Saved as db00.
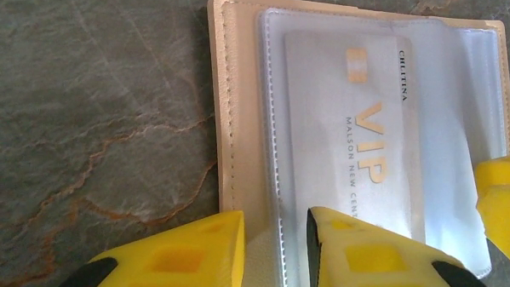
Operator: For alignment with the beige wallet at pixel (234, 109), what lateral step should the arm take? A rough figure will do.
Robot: 1cm left, more or less.
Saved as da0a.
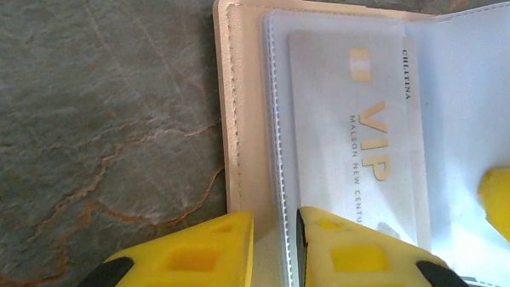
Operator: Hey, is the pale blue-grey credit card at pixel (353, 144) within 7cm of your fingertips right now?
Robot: yep
